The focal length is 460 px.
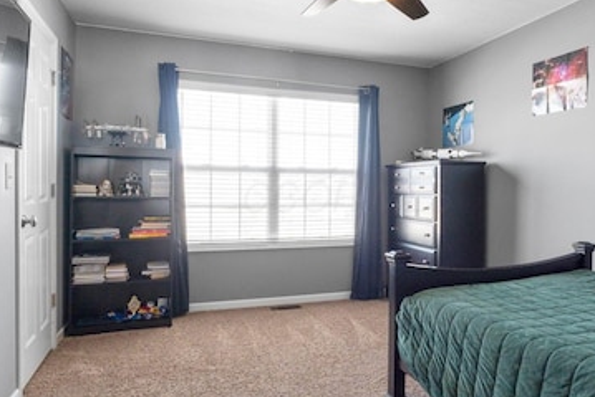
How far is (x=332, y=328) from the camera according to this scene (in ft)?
12.3

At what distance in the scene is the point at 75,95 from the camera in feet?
13.4

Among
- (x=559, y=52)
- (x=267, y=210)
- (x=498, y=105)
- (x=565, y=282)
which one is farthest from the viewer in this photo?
(x=267, y=210)

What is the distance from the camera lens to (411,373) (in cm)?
226

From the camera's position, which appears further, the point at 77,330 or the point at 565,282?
the point at 77,330

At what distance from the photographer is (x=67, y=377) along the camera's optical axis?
115 inches

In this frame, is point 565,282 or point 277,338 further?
point 277,338

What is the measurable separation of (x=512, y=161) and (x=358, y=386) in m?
2.24

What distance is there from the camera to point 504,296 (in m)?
2.18

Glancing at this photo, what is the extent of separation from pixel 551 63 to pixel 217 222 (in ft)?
10.3

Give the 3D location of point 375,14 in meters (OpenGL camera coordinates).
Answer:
(0.60, 1.40, -3.45)

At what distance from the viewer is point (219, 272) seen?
14.5ft

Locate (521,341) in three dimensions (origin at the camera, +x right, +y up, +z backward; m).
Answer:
(0.82, -0.52, -1.61)

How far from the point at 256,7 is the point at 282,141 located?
1.42 meters

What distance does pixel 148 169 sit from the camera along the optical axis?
4188 mm

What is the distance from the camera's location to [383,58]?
467 cm

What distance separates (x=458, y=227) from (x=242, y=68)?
2444 millimetres

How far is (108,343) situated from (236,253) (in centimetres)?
131

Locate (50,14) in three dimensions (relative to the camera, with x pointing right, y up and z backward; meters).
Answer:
(-1.62, 1.23, -3.29)

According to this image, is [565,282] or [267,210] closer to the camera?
[565,282]

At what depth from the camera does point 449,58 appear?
4.55 meters

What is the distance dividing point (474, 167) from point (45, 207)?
10.8 ft

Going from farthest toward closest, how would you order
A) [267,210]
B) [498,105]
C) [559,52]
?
[267,210], [498,105], [559,52]
